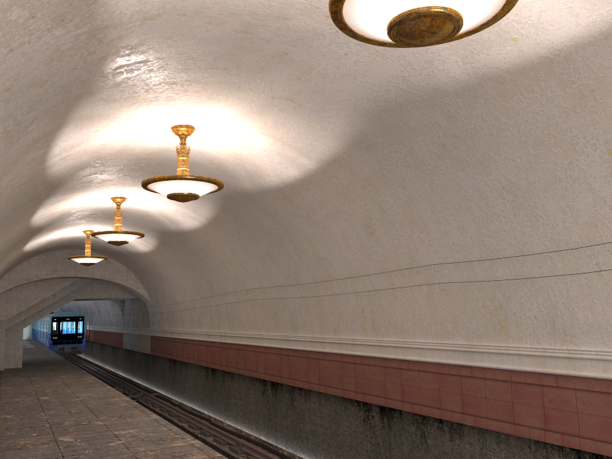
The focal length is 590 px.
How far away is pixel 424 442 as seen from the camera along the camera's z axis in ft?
25.2

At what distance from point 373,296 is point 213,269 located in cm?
635

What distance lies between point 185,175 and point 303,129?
1482mm

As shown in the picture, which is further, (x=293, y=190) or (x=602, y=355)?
(x=293, y=190)

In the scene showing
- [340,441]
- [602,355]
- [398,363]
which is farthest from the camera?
[340,441]

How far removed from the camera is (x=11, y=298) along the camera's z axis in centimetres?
2003

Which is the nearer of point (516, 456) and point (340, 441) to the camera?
point (516, 456)

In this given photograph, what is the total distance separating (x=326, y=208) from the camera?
8498 millimetres

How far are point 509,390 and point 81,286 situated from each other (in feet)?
63.8

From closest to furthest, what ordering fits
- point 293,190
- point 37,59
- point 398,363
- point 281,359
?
1. point 37,59
2. point 398,363
3. point 293,190
4. point 281,359

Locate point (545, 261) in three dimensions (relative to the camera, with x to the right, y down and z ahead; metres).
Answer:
(2.33, 0.31, 5.72)

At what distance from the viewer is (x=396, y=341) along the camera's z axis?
8.08 meters

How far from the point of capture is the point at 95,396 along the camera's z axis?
12.7 meters

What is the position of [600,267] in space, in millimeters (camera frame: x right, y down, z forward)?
(2614, 341, 5220)

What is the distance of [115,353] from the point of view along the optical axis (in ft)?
96.3

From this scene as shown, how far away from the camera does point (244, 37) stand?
16.7 ft

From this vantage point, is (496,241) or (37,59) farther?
(496,241)

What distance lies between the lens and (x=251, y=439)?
12352mm

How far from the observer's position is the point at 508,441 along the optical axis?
20.9 ft

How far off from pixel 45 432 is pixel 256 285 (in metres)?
4.83

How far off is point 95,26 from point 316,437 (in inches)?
325

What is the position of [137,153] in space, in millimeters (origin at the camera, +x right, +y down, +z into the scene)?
(-2412, -1096, 8528)

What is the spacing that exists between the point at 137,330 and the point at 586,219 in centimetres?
2132
